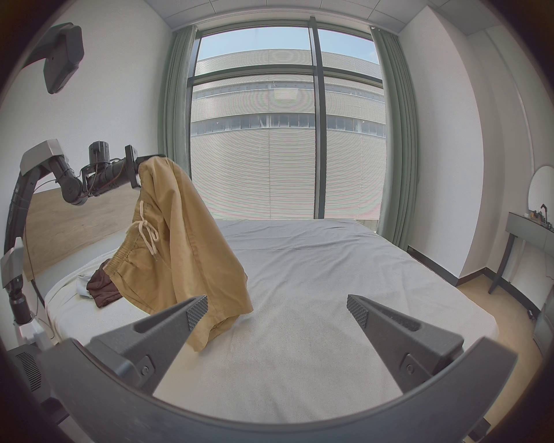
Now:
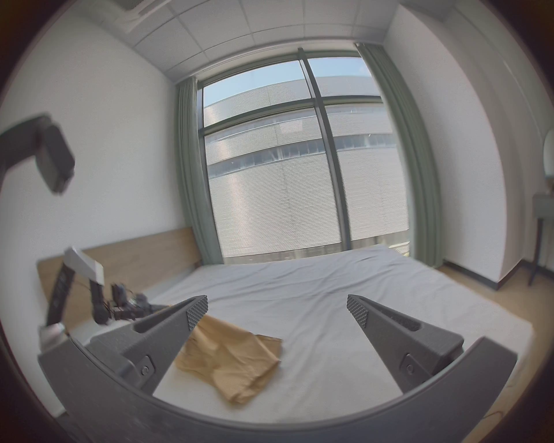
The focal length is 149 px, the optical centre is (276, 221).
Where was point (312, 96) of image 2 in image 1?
[313, 65]
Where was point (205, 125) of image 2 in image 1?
[196, 74]
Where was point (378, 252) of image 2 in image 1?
[348, 224]
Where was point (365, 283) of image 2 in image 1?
[331, 246]
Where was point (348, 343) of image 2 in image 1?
[309, 292]
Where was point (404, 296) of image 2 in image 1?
[367, 261]
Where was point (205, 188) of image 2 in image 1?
[185, 137]
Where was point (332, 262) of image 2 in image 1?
[303, 226]
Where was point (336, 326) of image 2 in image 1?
[299, 277]
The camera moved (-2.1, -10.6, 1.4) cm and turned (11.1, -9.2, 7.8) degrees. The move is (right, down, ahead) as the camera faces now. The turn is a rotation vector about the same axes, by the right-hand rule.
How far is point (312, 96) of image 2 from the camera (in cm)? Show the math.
In image 1: (313, 65)
Lens distortion: too large to triangulate
Depth ≈ 139.8 cm
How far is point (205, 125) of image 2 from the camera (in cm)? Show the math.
In image 1: (196, 74)
Lens distortion: too large to triangulate
Depth ≈ 163.9 cm
